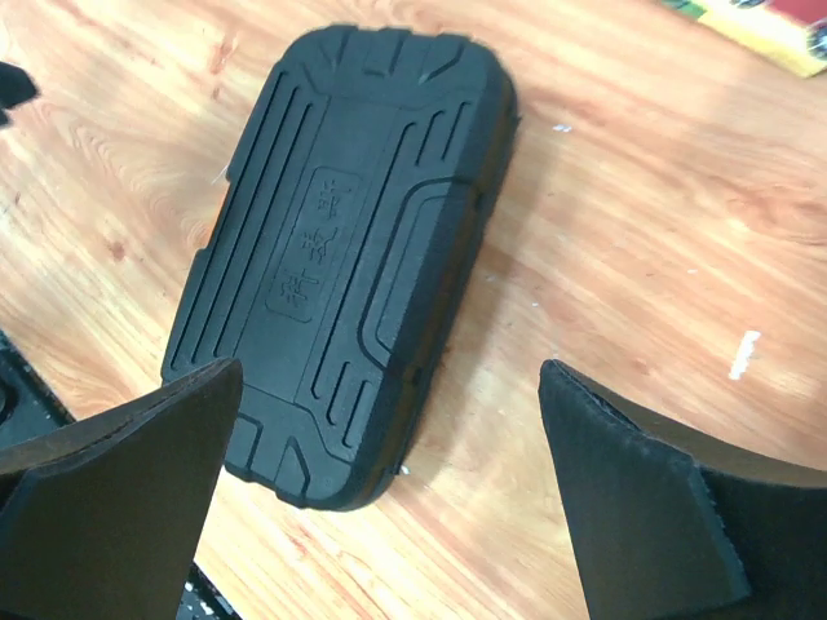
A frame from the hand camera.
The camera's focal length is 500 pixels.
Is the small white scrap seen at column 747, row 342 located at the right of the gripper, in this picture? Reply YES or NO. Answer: YES
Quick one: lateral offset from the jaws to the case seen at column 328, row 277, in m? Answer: left by 0.034 m
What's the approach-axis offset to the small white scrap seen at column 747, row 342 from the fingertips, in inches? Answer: 2.6 in
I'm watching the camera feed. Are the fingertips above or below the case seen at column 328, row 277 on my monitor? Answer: below
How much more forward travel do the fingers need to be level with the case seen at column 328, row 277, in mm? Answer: 90 mm
